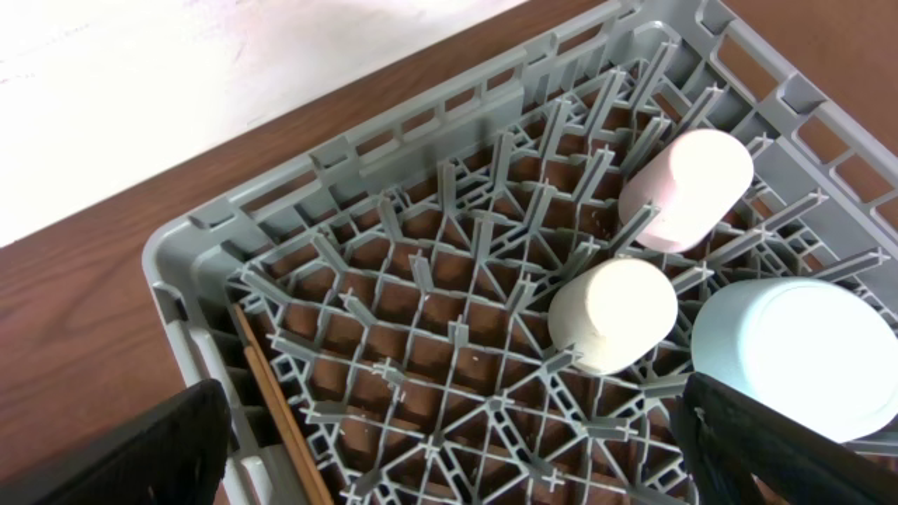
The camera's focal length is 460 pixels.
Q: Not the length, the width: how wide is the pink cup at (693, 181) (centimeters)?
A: approximately 6.2 cm
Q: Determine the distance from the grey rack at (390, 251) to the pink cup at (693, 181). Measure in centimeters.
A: approximately 23.9 cm
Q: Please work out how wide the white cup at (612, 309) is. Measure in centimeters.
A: approximately 7.2 cm
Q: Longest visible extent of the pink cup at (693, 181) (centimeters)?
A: approximately 10.0 cm
